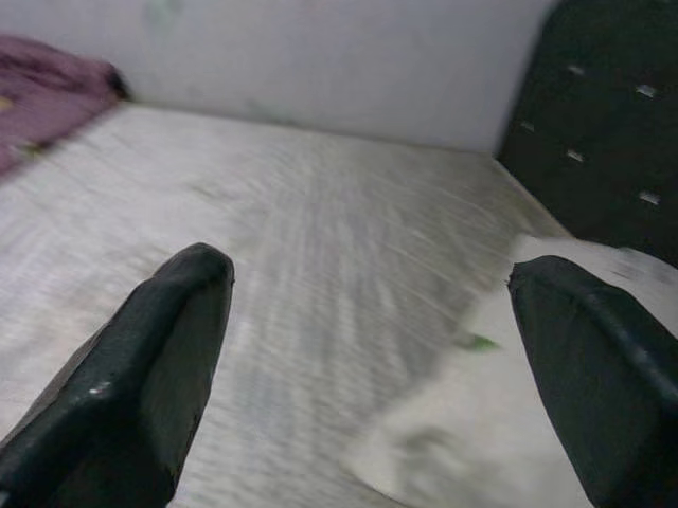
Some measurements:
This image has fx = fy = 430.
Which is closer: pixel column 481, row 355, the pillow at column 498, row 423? the pillow at column 498, row 423
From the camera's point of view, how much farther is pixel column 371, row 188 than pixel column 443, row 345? approx. 17.4 inches
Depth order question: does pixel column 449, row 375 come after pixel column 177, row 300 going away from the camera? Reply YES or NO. YES
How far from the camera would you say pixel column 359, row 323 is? approx. 26.2 inches
